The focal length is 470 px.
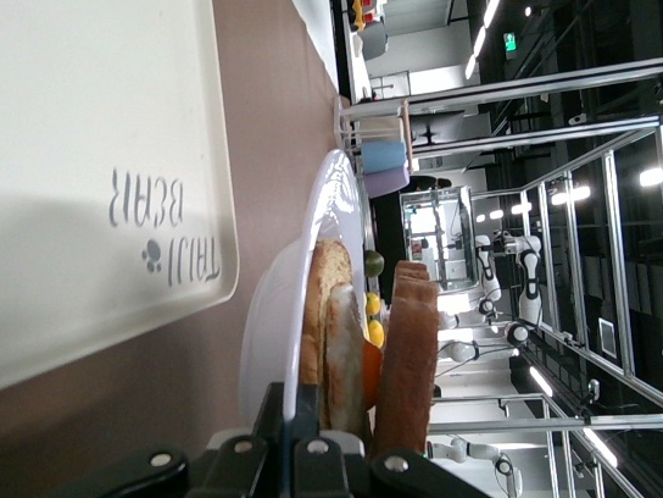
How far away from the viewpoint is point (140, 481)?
102mm

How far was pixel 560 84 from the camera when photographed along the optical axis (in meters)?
1.24

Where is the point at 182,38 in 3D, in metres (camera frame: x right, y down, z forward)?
(-0.107, -0.150, 0.333)

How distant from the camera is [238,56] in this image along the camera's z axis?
465 millimetres

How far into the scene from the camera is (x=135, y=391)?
23.8 centimetres

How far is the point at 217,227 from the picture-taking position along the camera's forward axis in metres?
0.36

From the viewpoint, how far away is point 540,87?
1.25 metres

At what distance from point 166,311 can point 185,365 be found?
0.04 metres

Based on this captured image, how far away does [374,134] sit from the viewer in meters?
1.16

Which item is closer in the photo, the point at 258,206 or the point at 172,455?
the point at 172,455

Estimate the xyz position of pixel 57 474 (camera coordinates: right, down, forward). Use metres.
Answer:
(-0.108, 0.089, 0.182)

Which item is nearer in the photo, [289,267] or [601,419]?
[289,267]

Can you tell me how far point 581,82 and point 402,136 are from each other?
0.50m

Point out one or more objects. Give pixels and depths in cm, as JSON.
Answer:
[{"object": "tray", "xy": [51, 133], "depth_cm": 19.8}, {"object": "top slice", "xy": [410, 353], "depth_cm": 16.4}]

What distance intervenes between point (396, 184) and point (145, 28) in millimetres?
957

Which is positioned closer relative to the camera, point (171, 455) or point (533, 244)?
point (171, 455)

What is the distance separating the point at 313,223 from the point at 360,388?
6.5 centimetres

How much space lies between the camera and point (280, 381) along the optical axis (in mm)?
158
